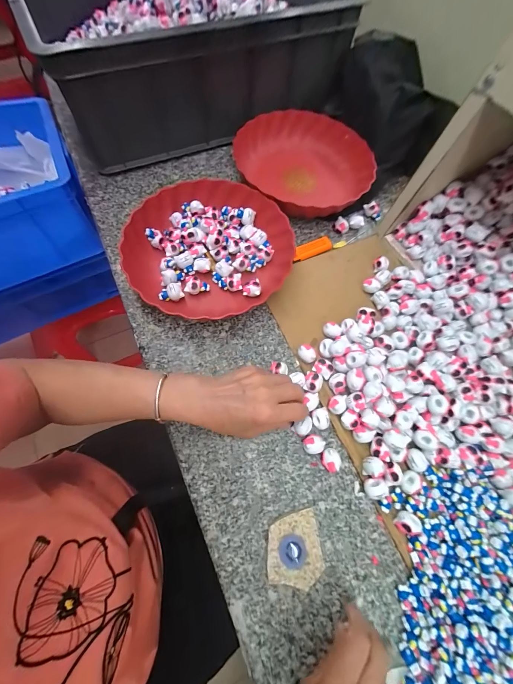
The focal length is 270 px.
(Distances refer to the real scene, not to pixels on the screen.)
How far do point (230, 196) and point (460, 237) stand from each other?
0.360 m

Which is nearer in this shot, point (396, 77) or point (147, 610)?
point (147, 610)

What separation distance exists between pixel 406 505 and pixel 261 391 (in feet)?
0.721

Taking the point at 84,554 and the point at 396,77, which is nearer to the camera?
the point at 84,554

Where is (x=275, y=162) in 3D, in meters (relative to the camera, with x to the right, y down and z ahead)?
(0.038, -0.358, 0.542)

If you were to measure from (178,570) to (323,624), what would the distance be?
0.289 meters

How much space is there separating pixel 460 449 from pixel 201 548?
450 millimetres

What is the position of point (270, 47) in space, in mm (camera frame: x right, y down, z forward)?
(22, -460, 422)

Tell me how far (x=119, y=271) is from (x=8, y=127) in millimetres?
527

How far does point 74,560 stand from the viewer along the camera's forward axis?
20.7 centimetres

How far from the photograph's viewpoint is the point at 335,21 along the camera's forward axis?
0.431m

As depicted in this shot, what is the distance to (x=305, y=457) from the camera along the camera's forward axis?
1.125ft

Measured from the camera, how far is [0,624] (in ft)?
0.543

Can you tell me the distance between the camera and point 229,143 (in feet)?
1.767

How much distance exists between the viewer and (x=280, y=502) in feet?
1.059

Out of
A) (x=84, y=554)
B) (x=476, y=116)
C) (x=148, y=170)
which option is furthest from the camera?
(x=148, y=170)

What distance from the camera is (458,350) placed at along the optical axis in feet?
1.194

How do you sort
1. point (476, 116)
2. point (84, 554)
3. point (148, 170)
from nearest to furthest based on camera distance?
point (84, 554)
point (476, 116)
point (148, 170)

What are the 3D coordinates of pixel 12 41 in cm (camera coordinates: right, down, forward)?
(-138.0, -169.8, 152.8)

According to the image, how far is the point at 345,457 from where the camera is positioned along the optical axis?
1.133ft

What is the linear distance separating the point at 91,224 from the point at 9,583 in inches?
20.65

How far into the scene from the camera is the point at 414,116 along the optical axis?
1.461 ft

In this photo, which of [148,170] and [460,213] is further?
[148,170]
